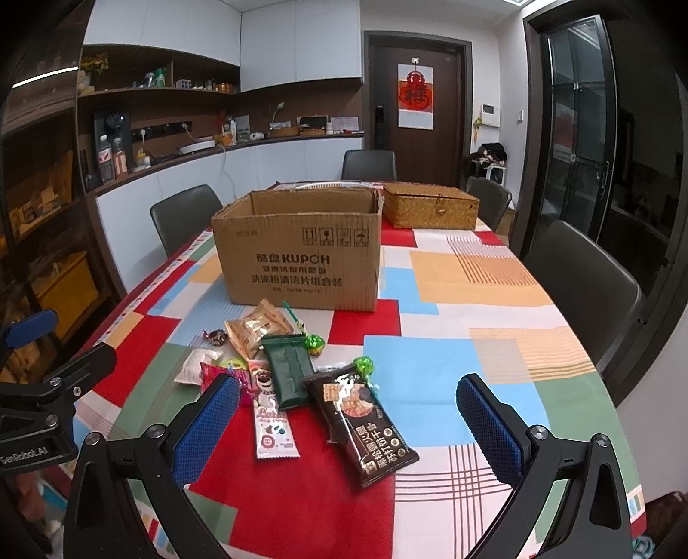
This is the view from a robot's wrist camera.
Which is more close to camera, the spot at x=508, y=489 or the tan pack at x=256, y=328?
the spot at x=508, y=489
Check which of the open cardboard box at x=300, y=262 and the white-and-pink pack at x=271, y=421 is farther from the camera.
the open cardboard box
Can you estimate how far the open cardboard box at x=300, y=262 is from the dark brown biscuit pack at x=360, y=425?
roughly 22.1cm
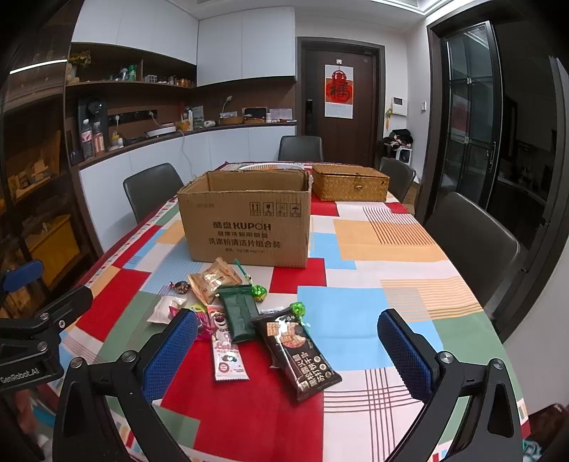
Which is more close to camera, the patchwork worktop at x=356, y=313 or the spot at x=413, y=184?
the patchwork worktop at x=356, y=313
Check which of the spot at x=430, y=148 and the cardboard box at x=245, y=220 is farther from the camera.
the spot at x=430, y=148
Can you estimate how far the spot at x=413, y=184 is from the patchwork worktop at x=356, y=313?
roughly 210.1cm
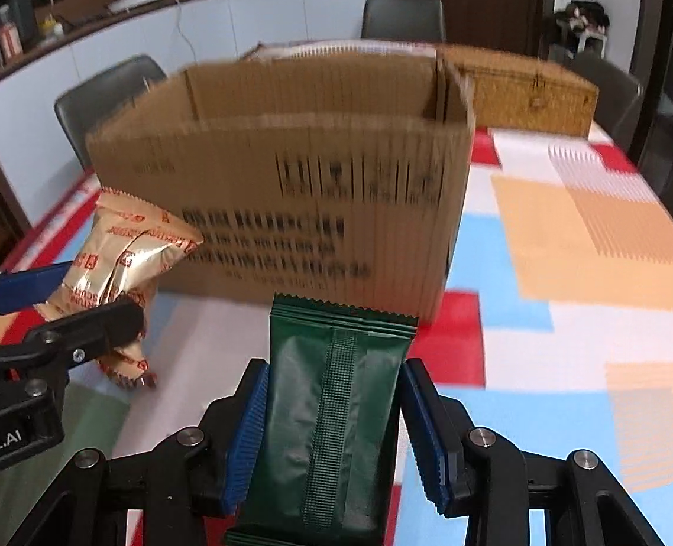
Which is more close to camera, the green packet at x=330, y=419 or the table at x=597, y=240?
the green packet
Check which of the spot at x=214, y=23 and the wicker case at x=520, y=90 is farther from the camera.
the spot at x=214, y=23
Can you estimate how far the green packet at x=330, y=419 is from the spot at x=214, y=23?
roughly 202.4cm
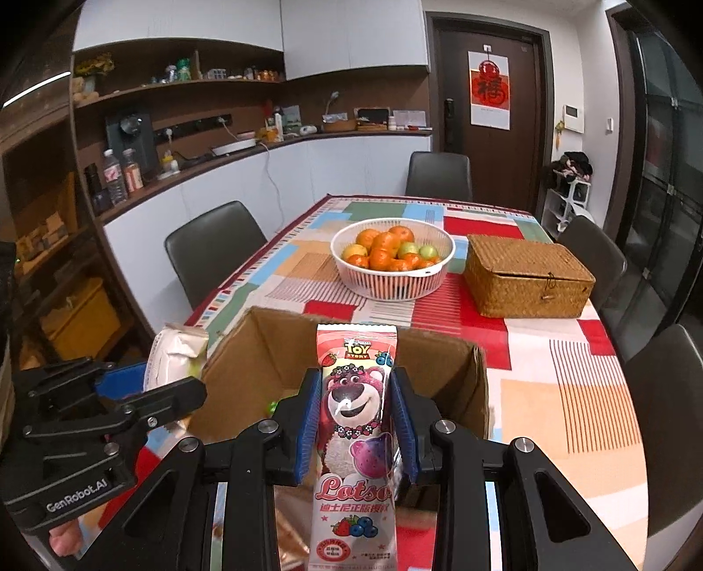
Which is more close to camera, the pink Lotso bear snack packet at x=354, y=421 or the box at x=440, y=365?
the pink Lotso bear snack packet
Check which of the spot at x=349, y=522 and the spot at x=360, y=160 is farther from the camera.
the spot at x=360, y=160
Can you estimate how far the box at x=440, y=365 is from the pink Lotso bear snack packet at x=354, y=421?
roughly 16.0cm
